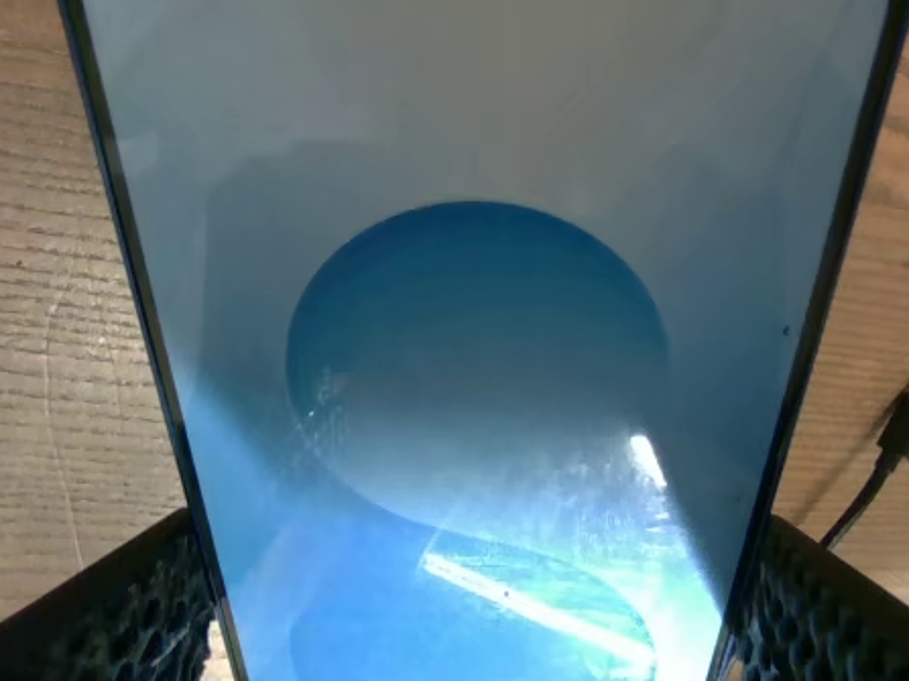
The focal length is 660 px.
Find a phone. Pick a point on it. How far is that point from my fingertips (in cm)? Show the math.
Where the fingertips would meet: at (478, 549), depth ≈ 9.5 cm
Phone: at (487, 163), depth ≈ 6.5 cm
Forward = object depth - fingertip depth = 6.5 - 9.5 = -3.0 cm
Right of the fingertips ≈ 0.1 cm
Down from the fingertips ≈ -4.9 cm
Straight-line distance = sqrt(forward^2 + right^2 + down^2) = sqrt((-3.0)^2 + 0.1^2 + (-4.9)^2) = 5.7 cm
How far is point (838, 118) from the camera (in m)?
0.063
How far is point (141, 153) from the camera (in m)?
0.066
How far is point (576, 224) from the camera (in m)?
0.068
